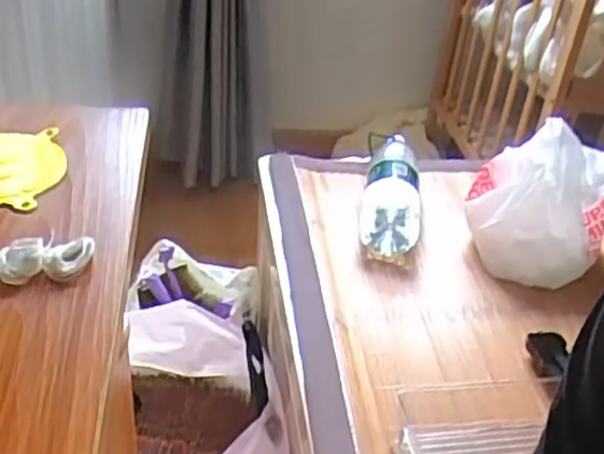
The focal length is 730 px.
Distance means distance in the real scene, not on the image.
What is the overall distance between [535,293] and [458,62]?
0.91 metres

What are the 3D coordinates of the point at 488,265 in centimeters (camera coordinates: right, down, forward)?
(26.8, 5.6, 105.2)

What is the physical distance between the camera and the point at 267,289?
1.37m

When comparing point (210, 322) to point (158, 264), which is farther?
point (158, 264)

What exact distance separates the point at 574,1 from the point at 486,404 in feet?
2.54

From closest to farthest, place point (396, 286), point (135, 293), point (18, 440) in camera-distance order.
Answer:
point (18, 440) < point (396, 286) < point (135, 293)

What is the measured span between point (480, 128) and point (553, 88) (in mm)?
382

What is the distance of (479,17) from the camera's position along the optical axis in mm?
1641

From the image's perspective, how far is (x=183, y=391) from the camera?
1.24 m

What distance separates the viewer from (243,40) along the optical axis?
1387 mm

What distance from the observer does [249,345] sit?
3.132ft

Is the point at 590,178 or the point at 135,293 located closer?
the point at 590,178

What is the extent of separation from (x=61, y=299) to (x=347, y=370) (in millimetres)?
501

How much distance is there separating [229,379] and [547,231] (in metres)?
0.55

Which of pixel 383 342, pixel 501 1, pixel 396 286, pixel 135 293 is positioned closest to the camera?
pixel 383 342

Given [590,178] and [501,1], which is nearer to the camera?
[590,178]

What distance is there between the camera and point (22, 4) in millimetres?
833

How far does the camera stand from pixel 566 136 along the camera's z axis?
3.416ft

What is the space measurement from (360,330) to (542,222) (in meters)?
0.30

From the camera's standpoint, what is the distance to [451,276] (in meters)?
1.05

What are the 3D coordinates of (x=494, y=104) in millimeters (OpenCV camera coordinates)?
(421, -267, 1604)

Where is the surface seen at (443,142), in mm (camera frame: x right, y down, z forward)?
(368, -218, 1915)

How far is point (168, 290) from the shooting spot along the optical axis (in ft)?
4.47
